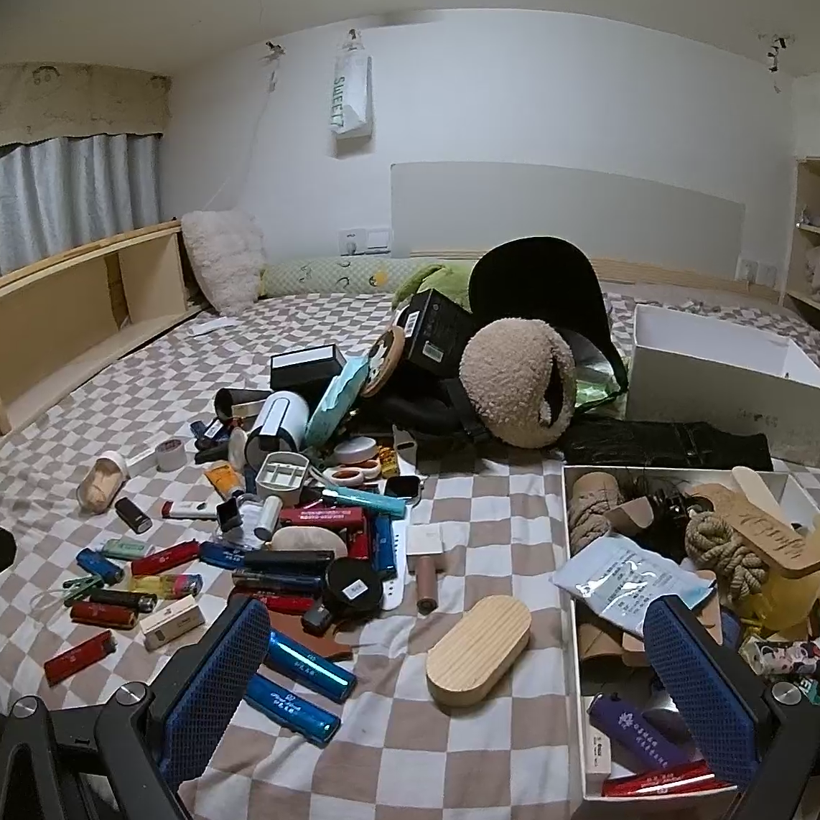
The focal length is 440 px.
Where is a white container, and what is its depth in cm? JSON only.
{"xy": [574, 623], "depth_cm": 26.6}
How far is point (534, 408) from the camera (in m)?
0.47
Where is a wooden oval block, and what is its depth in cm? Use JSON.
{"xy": [477, 650], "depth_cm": 27.4}
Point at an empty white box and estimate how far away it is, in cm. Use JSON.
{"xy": [728, 386], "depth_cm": 48.1}
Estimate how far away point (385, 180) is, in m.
1.14
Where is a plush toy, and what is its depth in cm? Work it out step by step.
Location: (516, 382)
Edge pixels: (517, 318), (517, 446)
Apparent size = 446 - 318 = 128 px
Actual size: about 14.7 cm
Distance = focal length * actual size / apparent size = 440 * 14.7 / 128 = 50.5 cm
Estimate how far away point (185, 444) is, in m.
0.56
